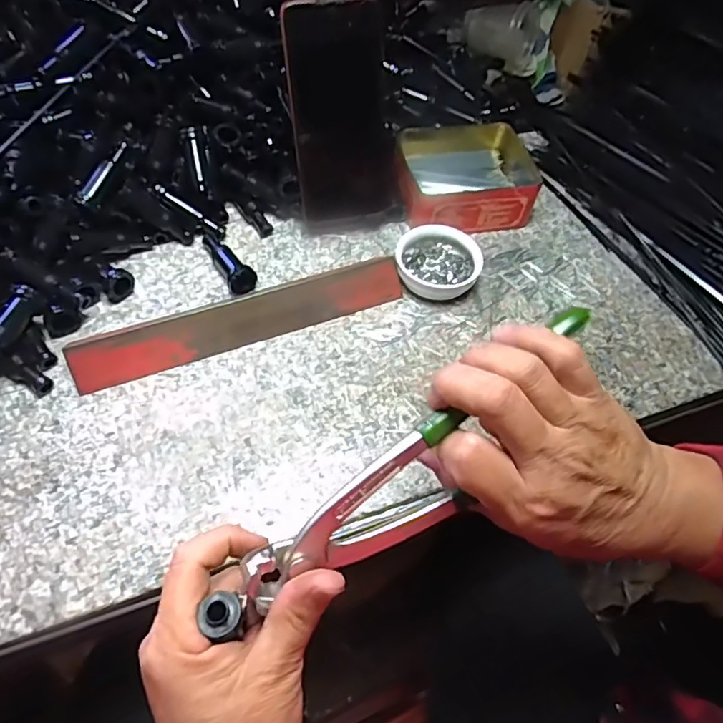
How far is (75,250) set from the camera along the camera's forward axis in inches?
17.36

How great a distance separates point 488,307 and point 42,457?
1.167 ft

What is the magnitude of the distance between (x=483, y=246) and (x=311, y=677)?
71.7 centimetres

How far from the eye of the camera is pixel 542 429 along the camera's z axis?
0.745 ft

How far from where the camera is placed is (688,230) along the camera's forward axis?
0.493 meters

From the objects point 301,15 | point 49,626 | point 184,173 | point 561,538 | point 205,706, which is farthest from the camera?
point 184,173

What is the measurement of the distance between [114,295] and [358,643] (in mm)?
663

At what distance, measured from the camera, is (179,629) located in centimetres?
22.5

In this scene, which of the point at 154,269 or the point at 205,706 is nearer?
the point at 205,706

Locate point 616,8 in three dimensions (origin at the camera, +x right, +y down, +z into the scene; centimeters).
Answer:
(28.9, -39.9, 62.5)

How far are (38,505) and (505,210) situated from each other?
0.439 metres

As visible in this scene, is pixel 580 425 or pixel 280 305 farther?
pixel 280 305

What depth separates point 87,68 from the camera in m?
0.442

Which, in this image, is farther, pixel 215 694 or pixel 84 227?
pixel 84 227

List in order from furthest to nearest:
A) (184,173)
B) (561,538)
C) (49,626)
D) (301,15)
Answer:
(184,173) → (301,15) → (49,626) → (561,538)

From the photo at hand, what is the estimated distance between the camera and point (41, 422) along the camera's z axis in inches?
15.08

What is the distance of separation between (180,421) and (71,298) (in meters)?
0.127

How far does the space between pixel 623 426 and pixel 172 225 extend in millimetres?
389

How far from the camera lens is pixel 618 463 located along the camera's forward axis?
24.5cm

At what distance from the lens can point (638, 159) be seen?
530 millimetres

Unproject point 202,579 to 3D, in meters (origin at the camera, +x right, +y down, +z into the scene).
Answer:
(-0.069, 0.095, 0.241)

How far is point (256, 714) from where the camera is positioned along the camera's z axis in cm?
22.1

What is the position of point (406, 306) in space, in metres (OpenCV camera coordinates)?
(0.038, -0.046, 0.466)
